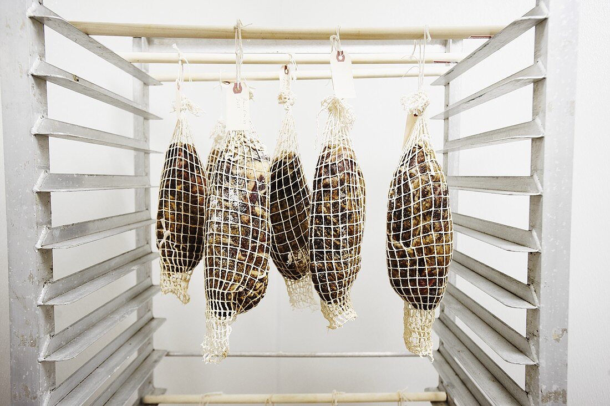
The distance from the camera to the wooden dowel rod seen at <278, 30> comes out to 56.6 cm.
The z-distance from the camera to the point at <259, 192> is 51.9 cm.
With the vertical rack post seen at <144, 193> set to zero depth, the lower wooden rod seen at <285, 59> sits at -14.5 cm.
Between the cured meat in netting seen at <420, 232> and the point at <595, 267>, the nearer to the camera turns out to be the cured meat in netting seen at <420, 232>.
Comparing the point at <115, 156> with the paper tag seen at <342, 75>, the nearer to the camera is the paper tag seen at <342, 75>.
